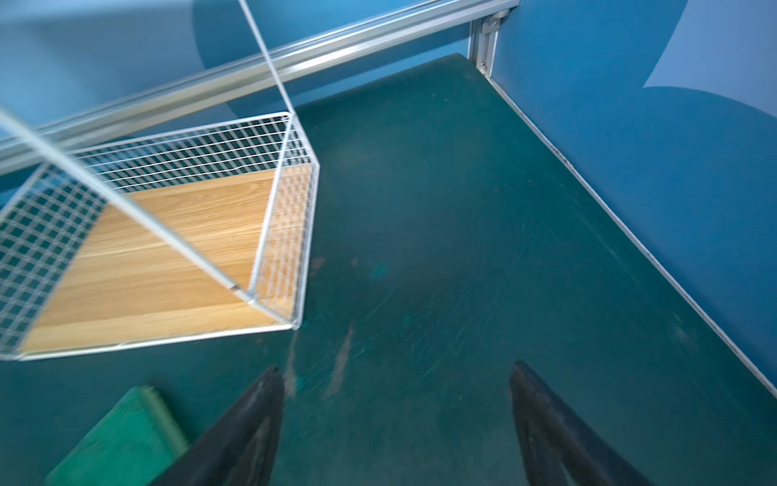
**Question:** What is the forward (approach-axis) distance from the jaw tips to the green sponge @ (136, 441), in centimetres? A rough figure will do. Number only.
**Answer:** 6

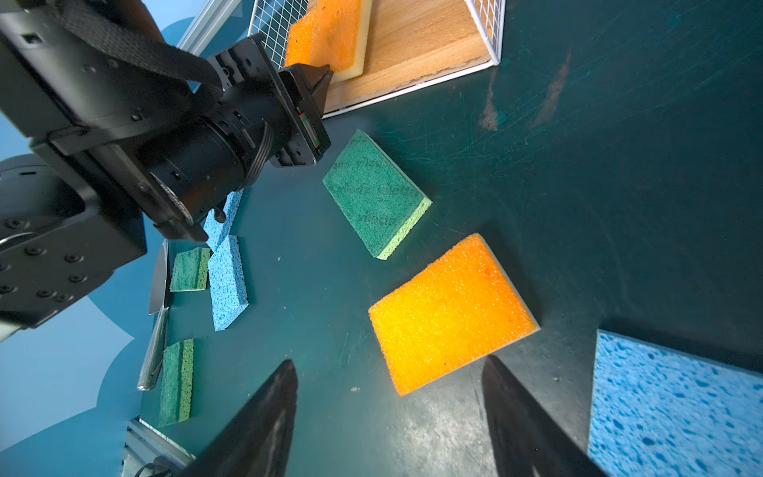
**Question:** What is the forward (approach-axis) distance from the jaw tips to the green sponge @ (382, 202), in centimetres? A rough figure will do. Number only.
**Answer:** 17

